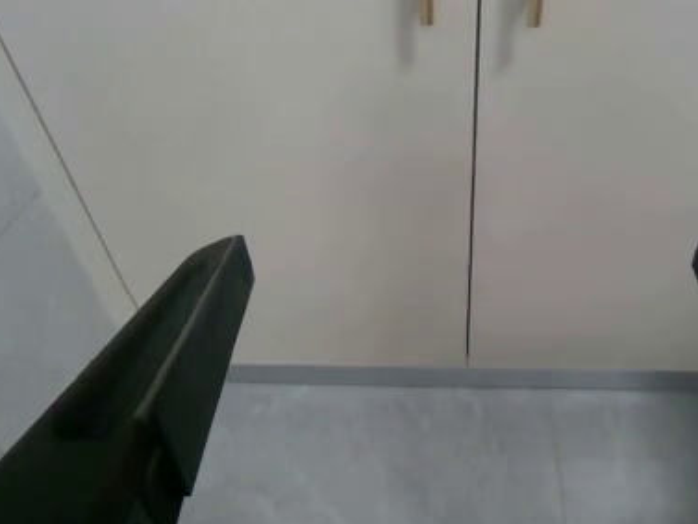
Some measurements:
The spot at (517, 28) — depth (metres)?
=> 0.480
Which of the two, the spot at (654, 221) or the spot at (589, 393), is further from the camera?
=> spot at (589, 393)
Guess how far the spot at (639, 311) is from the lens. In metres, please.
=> 0.679
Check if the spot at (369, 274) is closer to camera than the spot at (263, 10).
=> No.
